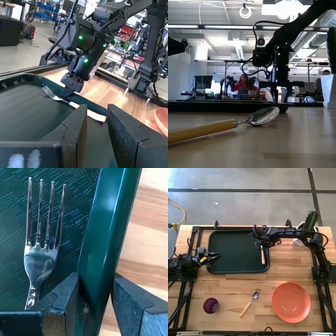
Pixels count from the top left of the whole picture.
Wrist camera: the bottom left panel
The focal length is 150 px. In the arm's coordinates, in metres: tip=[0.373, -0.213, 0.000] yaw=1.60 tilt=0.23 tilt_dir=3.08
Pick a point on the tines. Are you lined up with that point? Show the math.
Tines: at (41, 214)
Where the gripper would land: (95, 278)
Error right in the image ~ -0.040 m
Error up in the image ~ 0.046 m
Image right, in the arm's axes = (cos(yaw), sin(yaw)) = (cos(1.60), sin(1.60)) = (-0.029, 1.000)
Image up, in the arm's axes = (-sin(yaw), cos(yaw)) = (-1.000, -0.029)
Move = error right * image right + error up * image up = -0.040 * (-0.029, 1.000) + 0.046 * (-1.000, -0.029) = (-0.045, -0.041) m
Target = tip + move = (0.373, -0.213) + (-0.045, -0.041) = (0.328, -0.254) m
Length of the move = sqrt((-0.045)**2 + (-0.041)**2) = 0.061 m
Lined up (within 0.02 m)? 0.061 >= 0.02, so no
